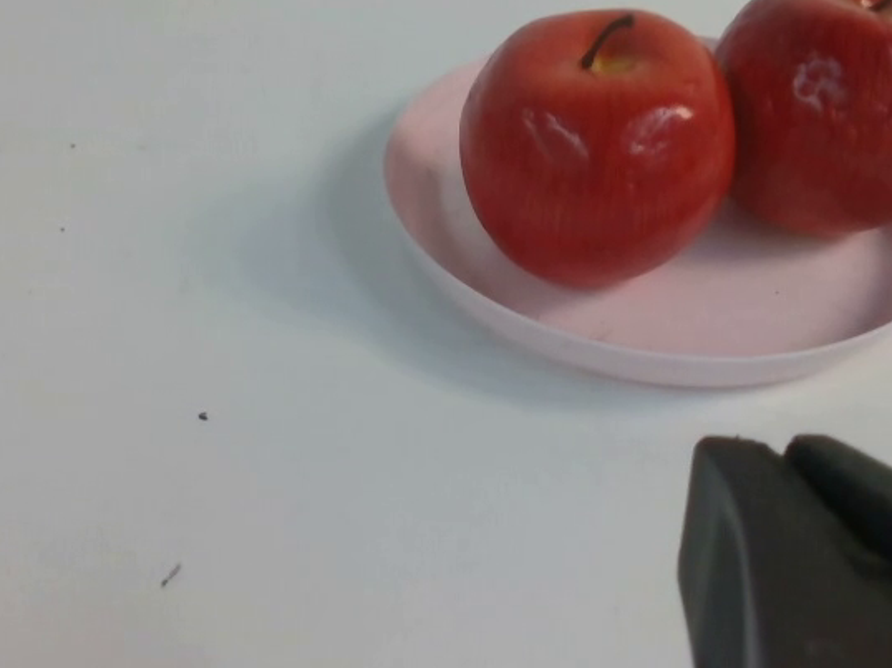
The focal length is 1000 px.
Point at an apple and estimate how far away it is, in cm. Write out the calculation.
Location: (597, 136)
Edges: (596, 10), (596, 287)
Size in the image = 287 - 10 = 277 px
Physical size ~ 8.0 cm
Depth = focal length * physical size / size in the image = 1000 * 8.0 / 277 = 28.9 cm
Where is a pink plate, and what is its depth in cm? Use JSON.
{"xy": [751, 307], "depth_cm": 30.6}
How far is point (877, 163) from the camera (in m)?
0.28
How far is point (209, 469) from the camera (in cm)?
27.0
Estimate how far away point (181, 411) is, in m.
0.29
